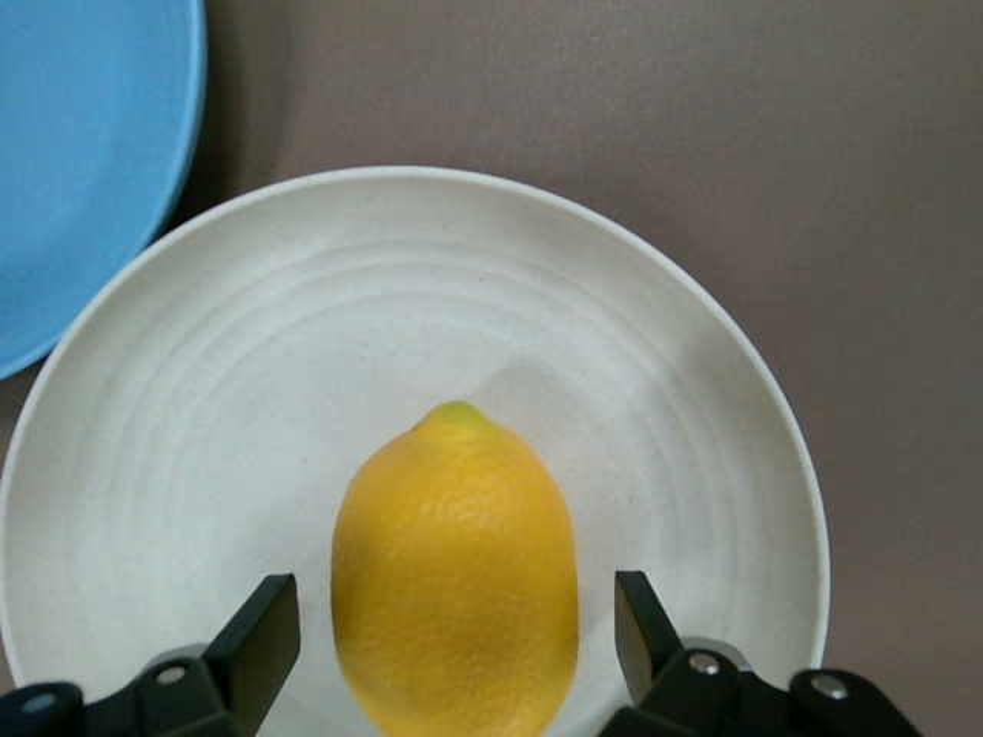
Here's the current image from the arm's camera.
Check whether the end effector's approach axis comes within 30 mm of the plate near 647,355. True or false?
false

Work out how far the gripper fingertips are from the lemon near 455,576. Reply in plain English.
It measures 39 mm.

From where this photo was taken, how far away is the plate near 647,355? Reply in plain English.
Somewhere near 159 mm.

